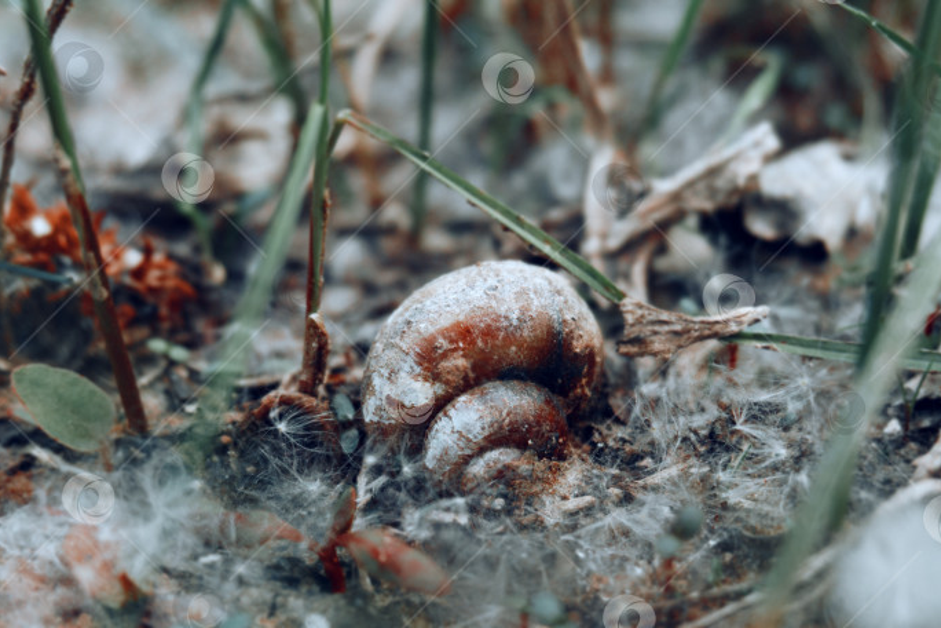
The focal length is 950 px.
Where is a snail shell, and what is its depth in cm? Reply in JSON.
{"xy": [478, 364], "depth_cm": 10.5}
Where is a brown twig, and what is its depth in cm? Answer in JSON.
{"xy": [102, 298], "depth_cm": 11.0}
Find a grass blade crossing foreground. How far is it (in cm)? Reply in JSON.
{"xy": [872, 400], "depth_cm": 8.7}
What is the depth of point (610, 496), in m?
0.104
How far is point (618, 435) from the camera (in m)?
0.113
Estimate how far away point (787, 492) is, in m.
0.102
